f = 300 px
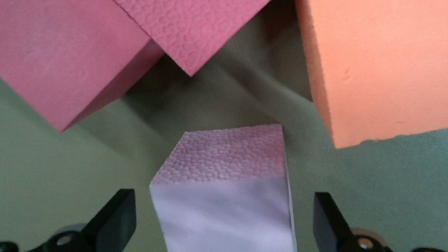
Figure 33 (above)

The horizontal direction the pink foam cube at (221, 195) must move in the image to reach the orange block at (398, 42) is right.
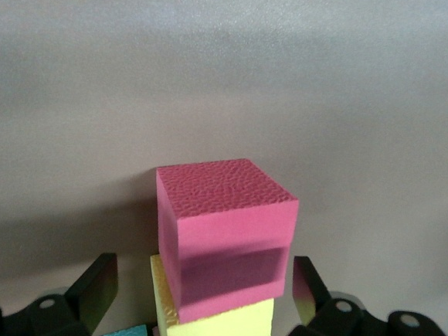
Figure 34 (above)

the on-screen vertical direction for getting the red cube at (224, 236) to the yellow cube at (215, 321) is down
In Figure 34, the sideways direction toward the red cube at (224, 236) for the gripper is right.
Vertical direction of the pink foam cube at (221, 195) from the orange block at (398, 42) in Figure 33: down
